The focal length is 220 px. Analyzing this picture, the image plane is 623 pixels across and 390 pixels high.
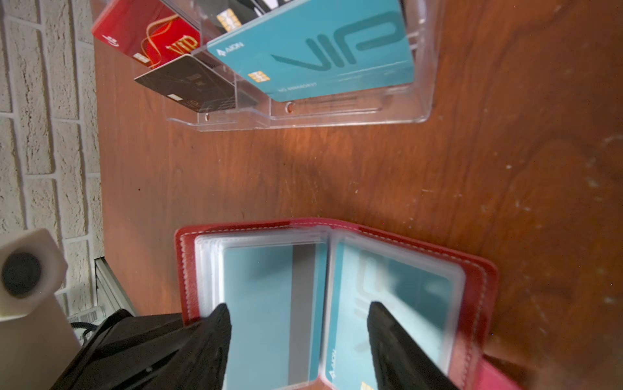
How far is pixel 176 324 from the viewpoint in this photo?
12.4 centimetres

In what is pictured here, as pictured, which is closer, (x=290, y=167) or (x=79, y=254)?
(x=290, y=167)

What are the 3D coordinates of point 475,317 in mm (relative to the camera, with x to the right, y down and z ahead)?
(73, 49, 90)

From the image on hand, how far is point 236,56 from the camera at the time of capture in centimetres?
10.7

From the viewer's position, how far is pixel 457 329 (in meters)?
0.091

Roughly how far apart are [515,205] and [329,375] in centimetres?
12.2

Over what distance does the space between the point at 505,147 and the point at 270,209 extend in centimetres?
13.3

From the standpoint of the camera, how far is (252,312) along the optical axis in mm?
113

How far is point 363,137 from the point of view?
0.388 ft

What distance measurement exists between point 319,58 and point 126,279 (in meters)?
0.512

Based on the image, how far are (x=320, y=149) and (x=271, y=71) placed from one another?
0.049m

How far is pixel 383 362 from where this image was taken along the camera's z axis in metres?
0.083

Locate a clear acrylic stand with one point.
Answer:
[336,111]

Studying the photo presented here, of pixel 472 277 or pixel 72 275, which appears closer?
pixel 472 277

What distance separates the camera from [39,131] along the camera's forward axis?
1.495 feet

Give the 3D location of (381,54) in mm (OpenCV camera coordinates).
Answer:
(32, -50, 86)

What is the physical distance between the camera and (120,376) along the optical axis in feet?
0.335

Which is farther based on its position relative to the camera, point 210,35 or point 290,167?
point 290,167
